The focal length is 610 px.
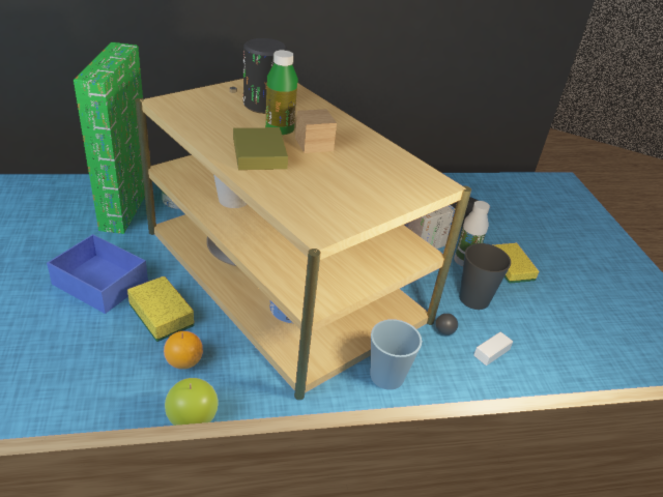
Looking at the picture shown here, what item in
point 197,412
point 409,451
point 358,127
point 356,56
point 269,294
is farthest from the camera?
point 356,56

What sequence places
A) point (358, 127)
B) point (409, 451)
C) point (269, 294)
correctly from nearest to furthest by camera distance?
point (409, 451) → point (269, 294) → point (358, 127)

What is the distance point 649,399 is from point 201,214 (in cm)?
72.8

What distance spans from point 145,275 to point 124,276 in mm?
56

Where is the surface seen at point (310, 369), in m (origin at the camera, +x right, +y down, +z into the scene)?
(-0.034, 0.193, 0.985)

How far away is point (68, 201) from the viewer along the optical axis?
130.5cm

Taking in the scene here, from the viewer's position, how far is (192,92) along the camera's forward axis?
3.667ft

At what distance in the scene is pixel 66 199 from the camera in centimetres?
131.0

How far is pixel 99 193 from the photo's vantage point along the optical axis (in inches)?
46.40

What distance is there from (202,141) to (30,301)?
419 millimetres

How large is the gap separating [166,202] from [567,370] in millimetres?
860

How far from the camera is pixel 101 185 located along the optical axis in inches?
45.99

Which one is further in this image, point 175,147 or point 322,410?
point 175,147

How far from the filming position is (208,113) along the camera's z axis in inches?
41.73

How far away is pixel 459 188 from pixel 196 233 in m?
0.553

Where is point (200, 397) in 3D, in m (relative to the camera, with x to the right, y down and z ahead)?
(-0.184, 0.209, 0.863)

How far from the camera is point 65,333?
1.015m

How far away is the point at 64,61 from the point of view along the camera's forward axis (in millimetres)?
1409

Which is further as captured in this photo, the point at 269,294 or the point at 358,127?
the point at 358,127

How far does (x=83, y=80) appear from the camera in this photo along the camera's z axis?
1.042m

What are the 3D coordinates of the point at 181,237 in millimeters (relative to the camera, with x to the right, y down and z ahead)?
(-297, -22, 1218)

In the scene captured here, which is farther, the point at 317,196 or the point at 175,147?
the point at 175,147

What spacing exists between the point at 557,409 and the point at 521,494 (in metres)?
0.196
